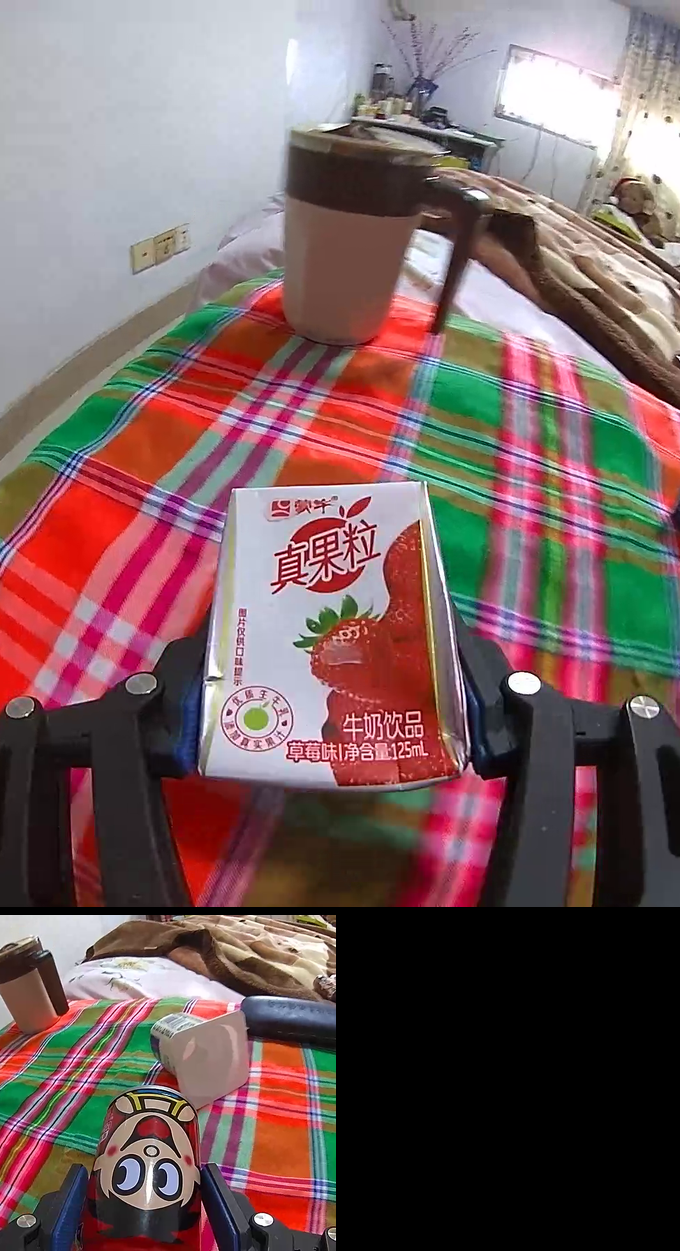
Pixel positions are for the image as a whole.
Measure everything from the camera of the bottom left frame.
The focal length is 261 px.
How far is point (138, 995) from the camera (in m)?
0.50
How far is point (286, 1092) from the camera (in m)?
0.18
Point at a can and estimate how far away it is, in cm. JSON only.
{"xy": [147, 1181], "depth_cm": 9.1}
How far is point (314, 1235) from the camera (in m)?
0.07
